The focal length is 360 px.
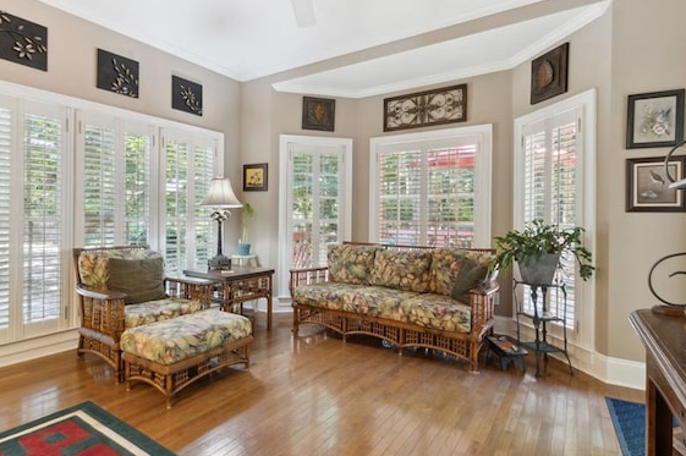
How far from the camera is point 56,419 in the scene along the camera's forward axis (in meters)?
2.22

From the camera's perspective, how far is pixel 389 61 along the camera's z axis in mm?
3996

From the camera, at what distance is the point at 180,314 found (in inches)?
124

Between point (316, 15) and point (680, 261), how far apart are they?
364 cm

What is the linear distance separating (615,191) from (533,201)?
83cm

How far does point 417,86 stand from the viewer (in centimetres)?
451

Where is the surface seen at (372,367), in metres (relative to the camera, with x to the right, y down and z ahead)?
(0.25, 1.18, 3.09)

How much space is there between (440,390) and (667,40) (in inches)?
120

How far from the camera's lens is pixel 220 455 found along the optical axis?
1.92 m

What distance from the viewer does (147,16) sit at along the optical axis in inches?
140

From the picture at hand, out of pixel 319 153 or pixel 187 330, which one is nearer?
pixel 187 330

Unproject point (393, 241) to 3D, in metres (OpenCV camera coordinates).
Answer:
(0.65, 0.17, 4.68)

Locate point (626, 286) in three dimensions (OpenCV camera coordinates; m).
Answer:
(2.19, 0.45, 2.79)

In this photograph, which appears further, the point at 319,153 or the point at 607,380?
the point at 319,153

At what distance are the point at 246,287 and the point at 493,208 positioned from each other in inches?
112

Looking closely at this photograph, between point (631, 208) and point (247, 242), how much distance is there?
416 cm

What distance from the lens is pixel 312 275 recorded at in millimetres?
4411

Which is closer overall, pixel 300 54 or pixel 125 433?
pixel 125 433

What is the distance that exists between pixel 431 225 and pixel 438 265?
0.81 meters

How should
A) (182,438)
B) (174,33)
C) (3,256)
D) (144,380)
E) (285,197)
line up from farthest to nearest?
(285,197), (174,33), (3,256), (144,380), (182,438)

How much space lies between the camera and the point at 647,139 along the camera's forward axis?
2.72 metres

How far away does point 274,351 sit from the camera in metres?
3.43

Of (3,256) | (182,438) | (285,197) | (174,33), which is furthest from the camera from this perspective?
(285,197)
